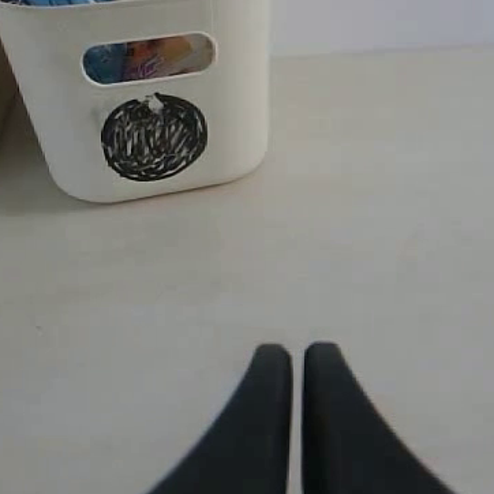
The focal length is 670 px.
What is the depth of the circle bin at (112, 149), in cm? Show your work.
Actual span ≈ 15.7 cm
Opposite edges: (8, 56), (268, 56)
Span in pixels = 268 − 8 = 260 px
Depth = focal length × actual span / span in pixels = 670 × 15.7 / 260 = 40.5 cm
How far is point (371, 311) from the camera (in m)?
0.381
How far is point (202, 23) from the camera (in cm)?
39.9
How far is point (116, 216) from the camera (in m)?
0.458
